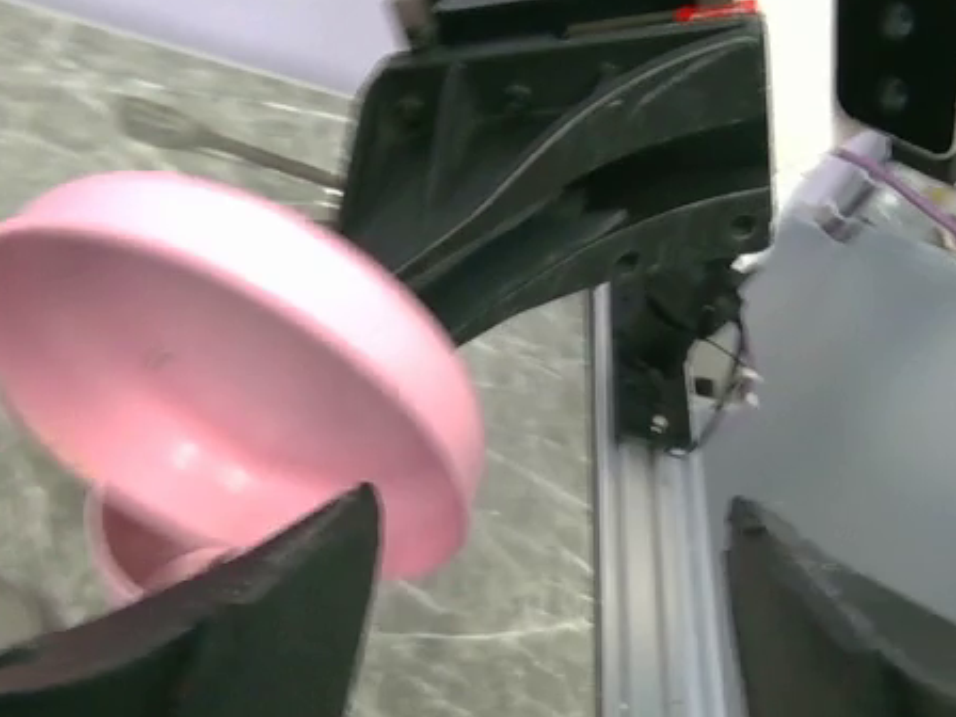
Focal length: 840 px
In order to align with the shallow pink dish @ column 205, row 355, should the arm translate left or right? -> Left.
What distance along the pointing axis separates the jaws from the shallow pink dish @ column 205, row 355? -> About 4.3 centimetres, forward only.
